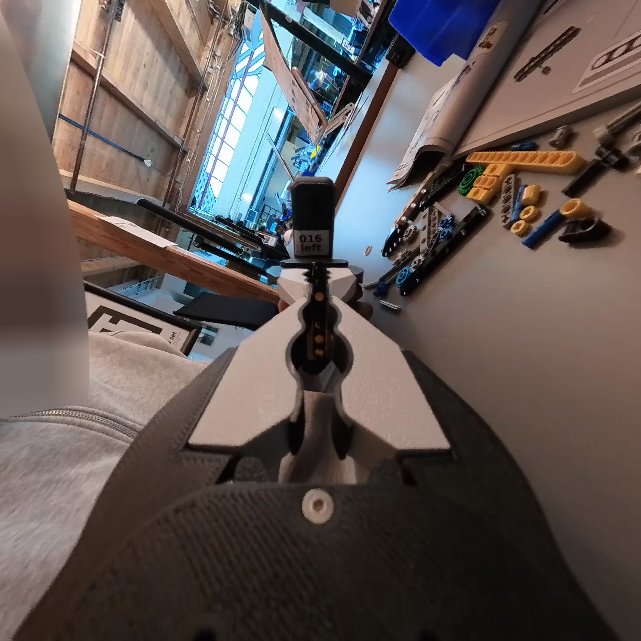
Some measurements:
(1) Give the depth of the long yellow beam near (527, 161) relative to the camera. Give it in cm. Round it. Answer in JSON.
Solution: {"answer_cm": 16}
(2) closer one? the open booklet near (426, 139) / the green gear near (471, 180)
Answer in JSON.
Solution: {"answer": "green gear"}
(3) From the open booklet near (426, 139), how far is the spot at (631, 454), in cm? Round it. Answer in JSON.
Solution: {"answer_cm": 26}
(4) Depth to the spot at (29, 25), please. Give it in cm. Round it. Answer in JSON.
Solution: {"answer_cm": 163}
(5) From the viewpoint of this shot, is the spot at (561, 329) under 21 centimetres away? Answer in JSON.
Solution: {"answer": true}
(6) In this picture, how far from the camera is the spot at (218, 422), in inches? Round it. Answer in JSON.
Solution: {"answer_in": 3}
